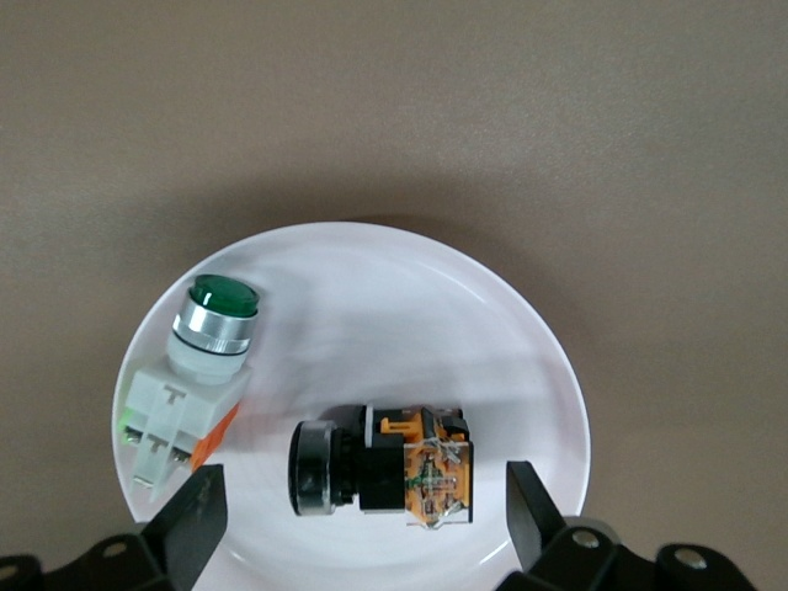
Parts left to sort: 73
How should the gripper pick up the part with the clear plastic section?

Grip it gently around its solid black body and avoid squeezing the clear plastic.

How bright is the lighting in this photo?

Fairly dim and soft

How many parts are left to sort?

There are 73 parts left to sort.

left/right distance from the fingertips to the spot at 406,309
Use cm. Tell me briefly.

Looks like 1.5 cm to the right.

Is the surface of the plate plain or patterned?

Plain

